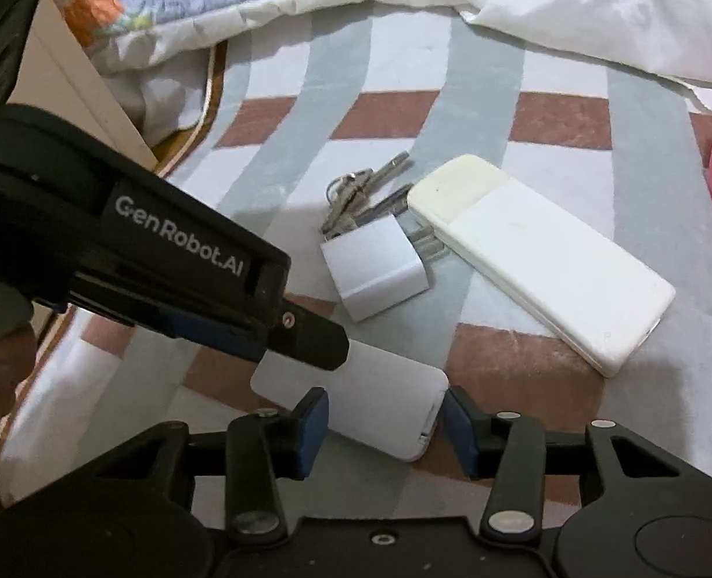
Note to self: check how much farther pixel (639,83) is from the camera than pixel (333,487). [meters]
Around 0.086 m deeper.
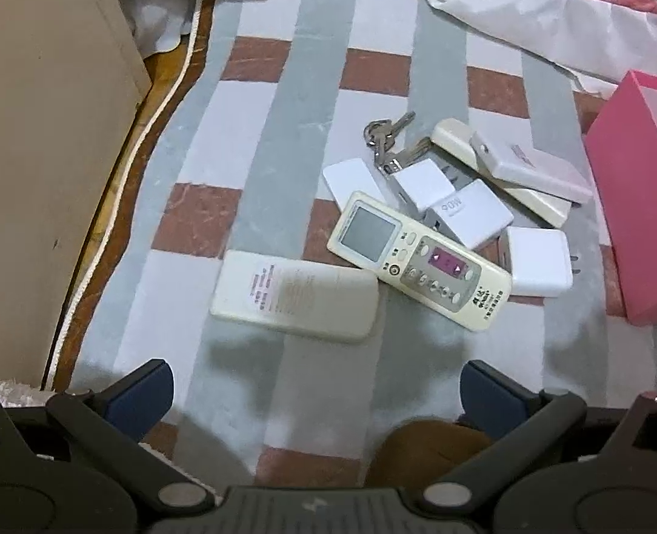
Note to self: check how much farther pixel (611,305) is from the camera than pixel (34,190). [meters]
Around 0.058 m deeper.
